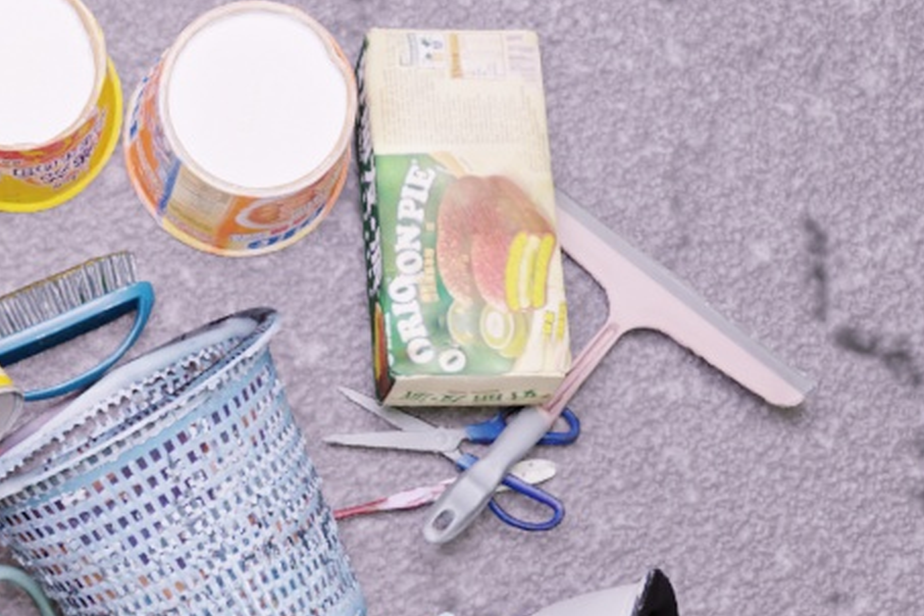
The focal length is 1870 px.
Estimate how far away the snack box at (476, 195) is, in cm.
118.3
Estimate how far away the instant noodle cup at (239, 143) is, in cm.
117.5
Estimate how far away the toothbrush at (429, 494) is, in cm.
122.3
